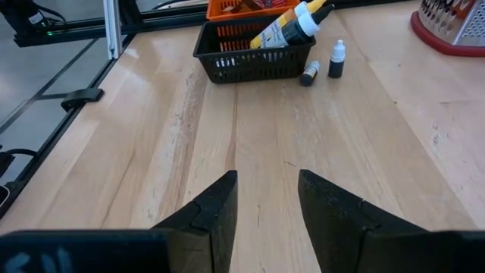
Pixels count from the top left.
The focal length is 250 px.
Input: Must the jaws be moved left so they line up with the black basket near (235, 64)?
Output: Yes
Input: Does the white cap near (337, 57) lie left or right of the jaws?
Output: Pretty sure it's right.
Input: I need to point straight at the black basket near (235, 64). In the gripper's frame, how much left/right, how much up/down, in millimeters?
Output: The gripper should go 22 millimeters left and 32 millimeters up.
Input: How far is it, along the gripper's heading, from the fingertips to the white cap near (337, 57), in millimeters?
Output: The white cap near (337, 57) is 231 millimeters ahead.
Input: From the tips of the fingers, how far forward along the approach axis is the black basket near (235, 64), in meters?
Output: About 0.247 meters.
